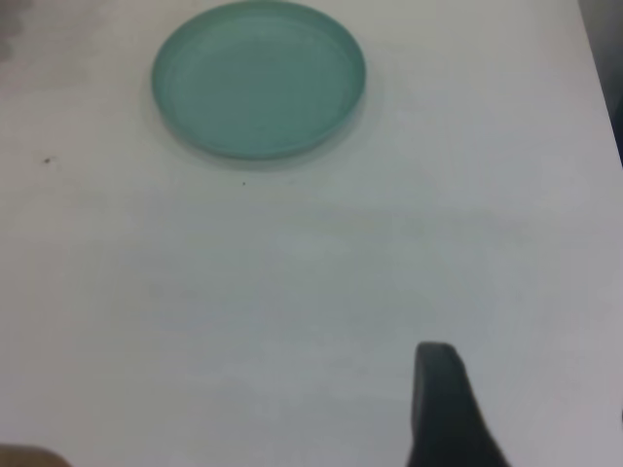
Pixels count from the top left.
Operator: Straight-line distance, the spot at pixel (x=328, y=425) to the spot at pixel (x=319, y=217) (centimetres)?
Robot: They're about 17.2 cm apart.
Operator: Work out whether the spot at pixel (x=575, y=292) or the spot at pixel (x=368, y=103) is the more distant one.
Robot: I'd go with the spot at pixel (x=368, y=103).
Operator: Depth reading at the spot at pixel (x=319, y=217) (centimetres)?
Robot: 50.1 cm.
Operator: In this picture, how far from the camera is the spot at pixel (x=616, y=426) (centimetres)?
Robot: Estimated at 41.4 cm.
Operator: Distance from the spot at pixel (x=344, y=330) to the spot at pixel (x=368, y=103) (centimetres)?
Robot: It's about 23.0 cm.
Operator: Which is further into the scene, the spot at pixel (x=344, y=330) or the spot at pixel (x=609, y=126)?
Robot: Probably the spot at pixel (x=609, y=126).
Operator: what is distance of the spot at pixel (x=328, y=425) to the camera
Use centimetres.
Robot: About 41.5 cm from the camera.
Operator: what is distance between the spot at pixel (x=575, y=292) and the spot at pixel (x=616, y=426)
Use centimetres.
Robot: They're about 10.3 cm apart.
